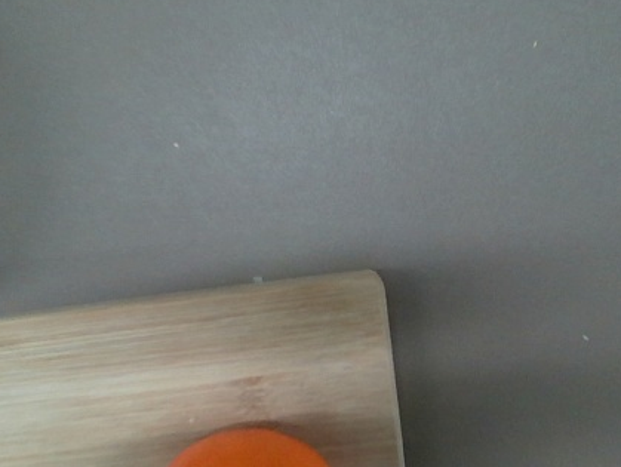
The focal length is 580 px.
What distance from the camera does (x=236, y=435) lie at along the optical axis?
7.91 inches

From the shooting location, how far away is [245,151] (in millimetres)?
231

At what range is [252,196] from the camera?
232 mm

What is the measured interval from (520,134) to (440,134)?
3.1 cm

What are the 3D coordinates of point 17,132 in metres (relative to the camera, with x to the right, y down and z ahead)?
(-0.118, -0.040, 0.230)

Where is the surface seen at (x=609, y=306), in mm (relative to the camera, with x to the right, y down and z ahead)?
(121, 30, 235)

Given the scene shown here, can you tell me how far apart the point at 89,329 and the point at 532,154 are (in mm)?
187

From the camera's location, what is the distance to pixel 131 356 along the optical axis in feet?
0.724

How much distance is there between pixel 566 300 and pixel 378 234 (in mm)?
81

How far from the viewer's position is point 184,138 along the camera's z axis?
0.231 metres

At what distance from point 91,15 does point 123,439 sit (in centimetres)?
16.8

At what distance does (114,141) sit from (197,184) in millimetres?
37

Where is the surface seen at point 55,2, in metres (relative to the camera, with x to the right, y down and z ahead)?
(-0.100, -0.090, 0.228)

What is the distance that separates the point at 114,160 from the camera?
9.10 inches

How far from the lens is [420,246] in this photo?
0.233 metres

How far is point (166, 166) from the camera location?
0.760ft

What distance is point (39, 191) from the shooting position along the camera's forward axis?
231 millimetres

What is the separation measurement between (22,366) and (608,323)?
0.777 feet
